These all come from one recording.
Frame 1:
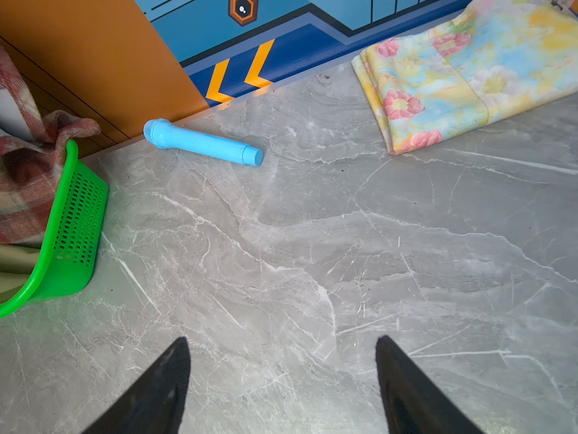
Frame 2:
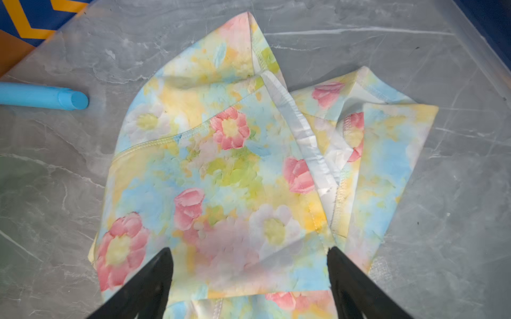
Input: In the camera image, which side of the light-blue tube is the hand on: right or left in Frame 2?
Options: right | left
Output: right
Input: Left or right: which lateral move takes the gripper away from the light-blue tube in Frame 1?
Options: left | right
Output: right
